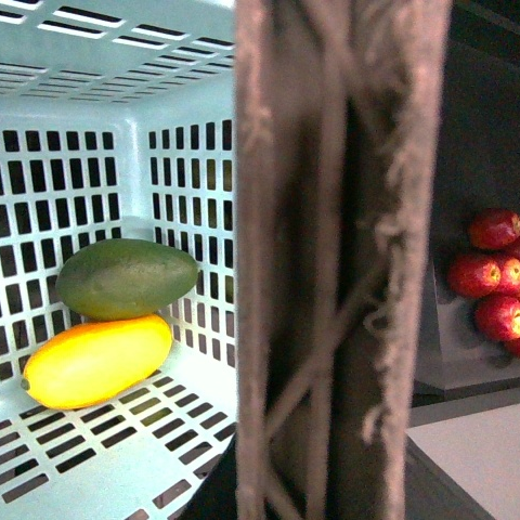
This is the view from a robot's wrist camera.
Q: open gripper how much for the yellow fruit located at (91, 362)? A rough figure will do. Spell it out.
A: Five centimetres.
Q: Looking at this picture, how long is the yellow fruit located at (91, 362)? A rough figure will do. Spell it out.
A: Ten centimetres.
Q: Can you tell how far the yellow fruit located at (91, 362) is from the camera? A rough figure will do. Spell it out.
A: Twenty-eight centimetres.
